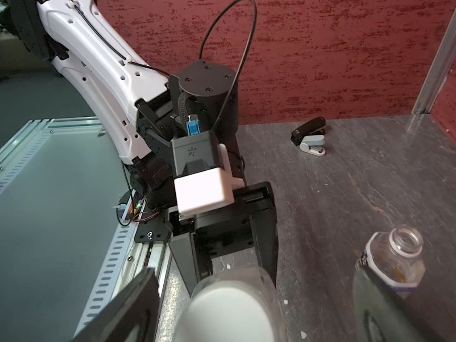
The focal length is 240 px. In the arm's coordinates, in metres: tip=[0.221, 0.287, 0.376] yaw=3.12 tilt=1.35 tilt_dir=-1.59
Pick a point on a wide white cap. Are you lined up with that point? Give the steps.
Wide white cap: at (225, 321)
Going straight down, the gripper lands at: (254, 283)
Gap right in the picture: about -0.011 m
Gap up in the picture: about -0.011 m
Picture right, in the arm's axes = (cos(yaw), sin(yaw)) = (cos(3.12), sin(3.12)) = (-1.000, 0.022)
Picture up, in the arm's axes = (-sin(yaw), cos(yaw)) = (-0.022, -1.000)
Move = gap right * picture right + gap up * picture up = -0.011 * (-1.000, 0.022) + (-0.011) * (-0.022, -1.000) = (0.011, 0.011) m
Target = tip + move = (0.221, 0.287) + (0.011, 0.011) = (0.232, 0.298) m
Distance to move = sqrt(0.011^2 + 0.011^2) = 0.016 m
Lined up (within 0.02 m)? 0.016 < 0.02, so yes
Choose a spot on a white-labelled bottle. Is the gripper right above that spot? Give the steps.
White-labelled bottle: at (394, 261)
Going straight down, the gripper lands at: (254, 283)
Gap right in the picture: about 0.152 m
Gap up in the picture: about 0.092 m
Picture right, in the arm's axes = (cos(yaw), sin(yaw)) = (cos(3.12), sin(3.12)) = (-1.000, 0.022)
Picture up, in the arm's axes = (-sin(yaw), cos(yaw)) = (-0.022, -1.000)
Move = gap right * picture right + gap up * picture up = 0.152 * (-1.000, 0.022) + 0.092 * (-0.022, -1.000) = (-0.154, -0.089) m
Target = tip + move = (0.221, 0.287) + (-0.154, -0.089) = (0.067, 0.198) m
Distance to move = sqrt((-0.154)^2 + (-0.089)^2) = 0.178 m
Lined up (within 0.02 m)? 0.178 >= 0.02, so no
